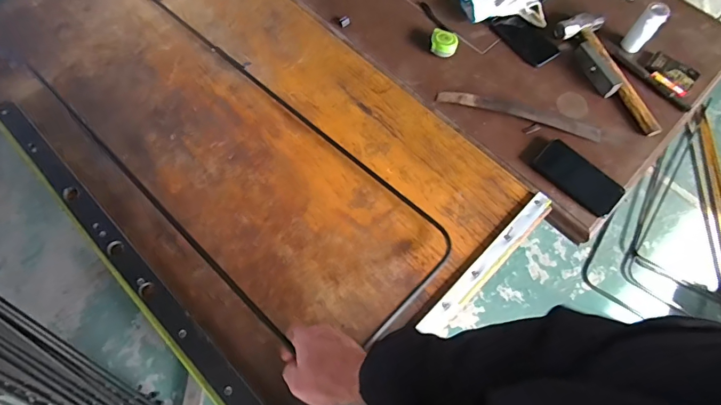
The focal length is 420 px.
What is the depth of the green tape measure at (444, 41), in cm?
90.8
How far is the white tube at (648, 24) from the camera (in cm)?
89.7
